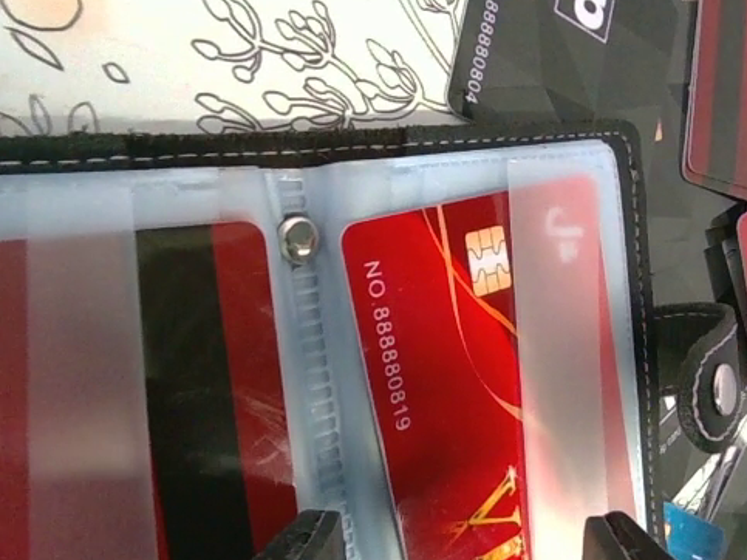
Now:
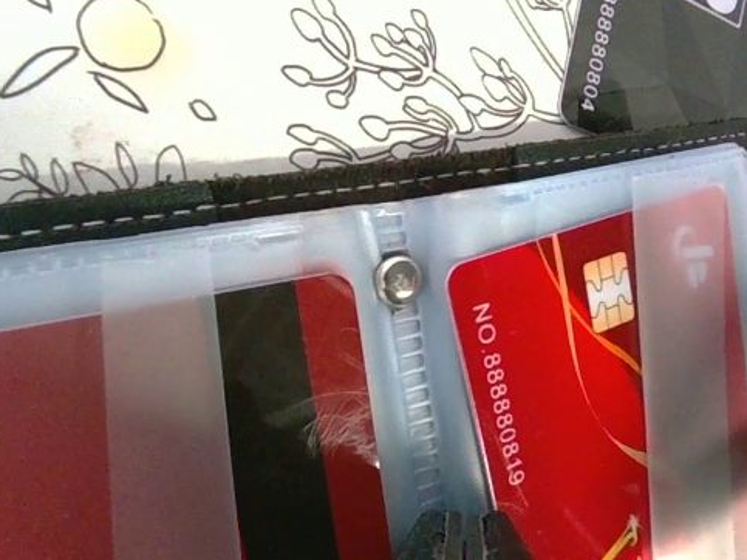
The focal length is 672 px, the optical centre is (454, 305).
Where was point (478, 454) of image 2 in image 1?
[367, 400]
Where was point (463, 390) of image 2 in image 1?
[354, 340]
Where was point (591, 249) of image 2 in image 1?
[472, 221]
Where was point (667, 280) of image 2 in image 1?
[541, 255]
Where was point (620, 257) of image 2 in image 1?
[498, 230]
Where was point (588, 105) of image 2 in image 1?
[472, 98]
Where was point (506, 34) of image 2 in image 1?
[399, 30]
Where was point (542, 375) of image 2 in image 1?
[425, 329]
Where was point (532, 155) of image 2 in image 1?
[421, 136]
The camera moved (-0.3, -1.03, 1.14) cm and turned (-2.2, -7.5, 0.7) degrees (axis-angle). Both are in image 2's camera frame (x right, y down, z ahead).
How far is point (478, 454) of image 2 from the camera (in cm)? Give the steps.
Match in image 1: (367, 400)
Lens distortion: small
Without the rotation = (367, 400) rotated by (2.2, 7.5, -0.7) degrees = (457, 374)
Disparity in y = 374 - 454 = -80 px
Pixels from centre = 374 - 305 = 69 px
Depth = (focal length · move down - pixels from centre · move ahead) / disparity = (672 · (-1.03) - 69 · 1.14) / (-80) = (-692.16 - 78.66) / (-80) = -770.82 / (-80) = 9.6 cm
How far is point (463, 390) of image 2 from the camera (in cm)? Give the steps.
Match in image 1: (354, 340)
Lens distortion: small
Without the rotation = (354, 340) rotated by (2.2, 7.5, -0.7) degrees = (443, 315)
Disparity in y = 315 - 390 = -75 px
Pixels from centre = 315 - 305 = 10 px
Depth = (focal length · move down - pixels from centre · move ahead) / disparity = (672 · (-1.03) - 10 · 1.14) / (-75) = (-692.16 - 11.4) / (-75) = -703.56 / (-75) = 9.4 cm
